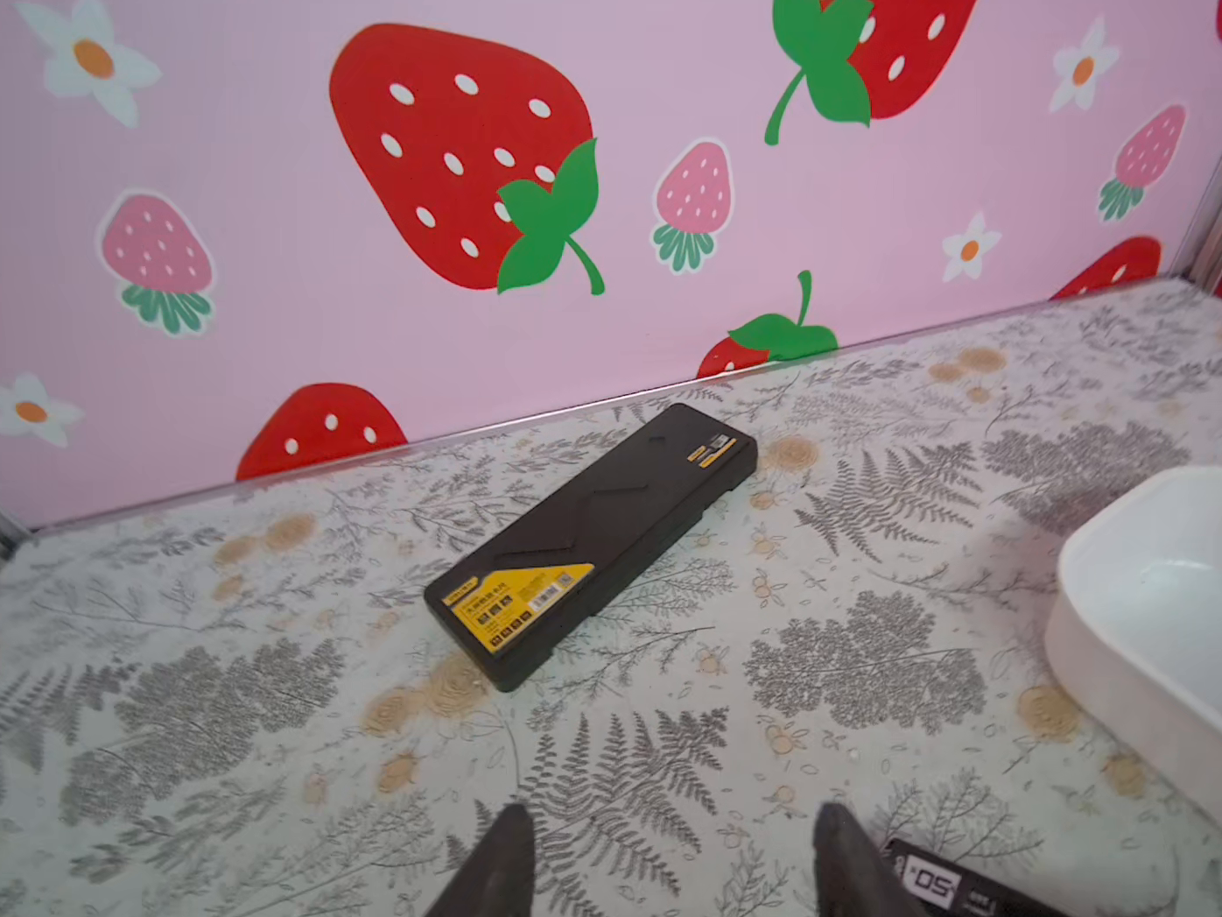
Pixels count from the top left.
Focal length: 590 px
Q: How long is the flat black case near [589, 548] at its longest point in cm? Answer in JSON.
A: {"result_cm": 24.3}
